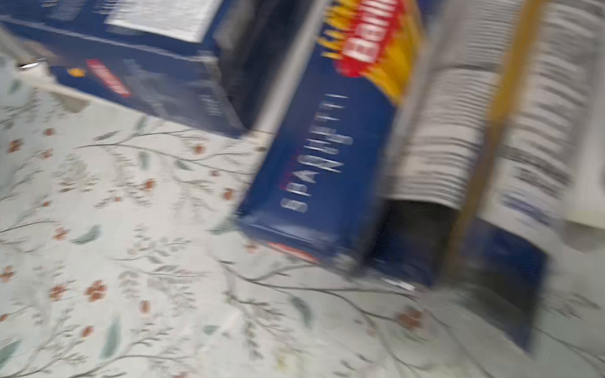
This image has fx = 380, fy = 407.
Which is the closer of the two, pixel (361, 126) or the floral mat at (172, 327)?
pixel (361, 126)
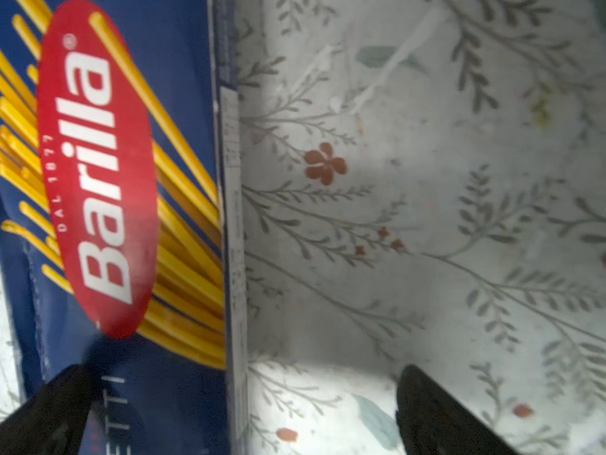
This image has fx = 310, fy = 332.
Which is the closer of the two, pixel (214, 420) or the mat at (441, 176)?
pixel (214, 420)
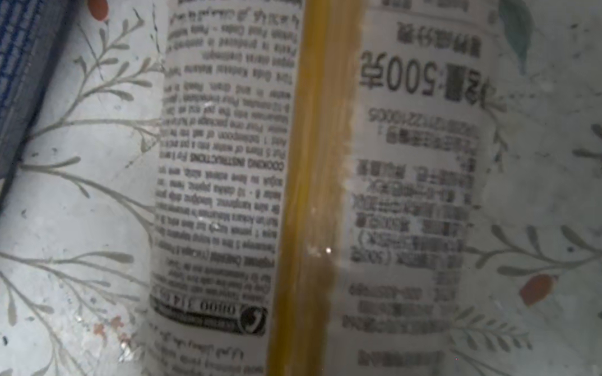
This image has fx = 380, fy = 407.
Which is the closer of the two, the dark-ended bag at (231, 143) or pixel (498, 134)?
dark-ended bag at (231, 143)
